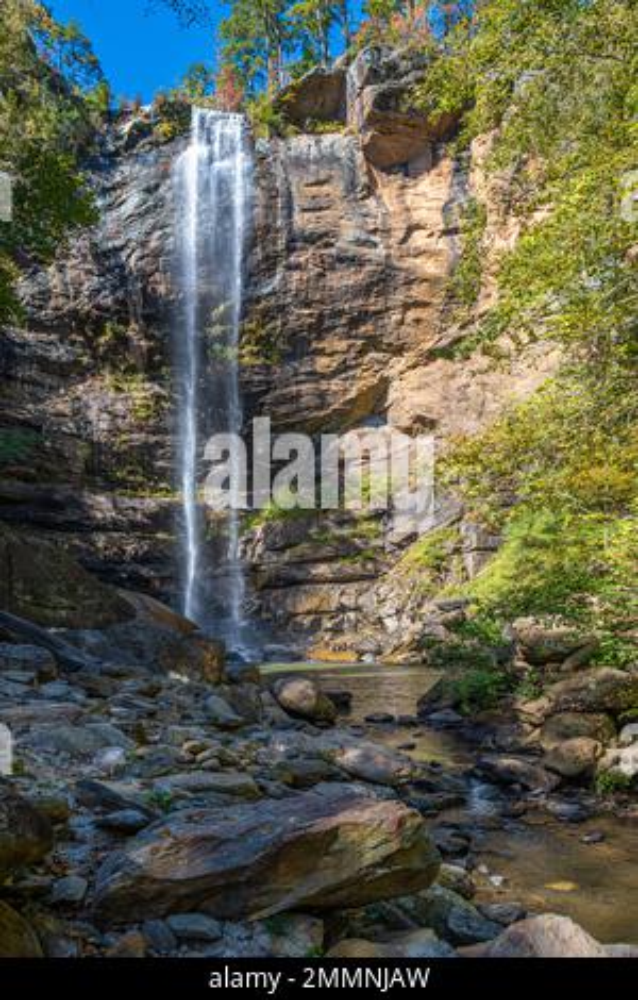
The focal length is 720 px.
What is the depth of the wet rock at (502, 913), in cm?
370.9
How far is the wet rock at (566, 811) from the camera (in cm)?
592.2
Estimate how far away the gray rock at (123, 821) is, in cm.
330.9
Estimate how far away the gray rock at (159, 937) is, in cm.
251.2
